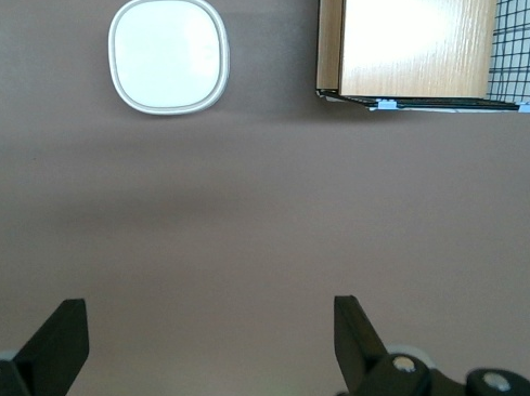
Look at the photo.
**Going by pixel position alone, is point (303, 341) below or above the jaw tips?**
below

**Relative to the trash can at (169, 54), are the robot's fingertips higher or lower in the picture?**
lower

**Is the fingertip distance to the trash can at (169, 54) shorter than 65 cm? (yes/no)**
yes

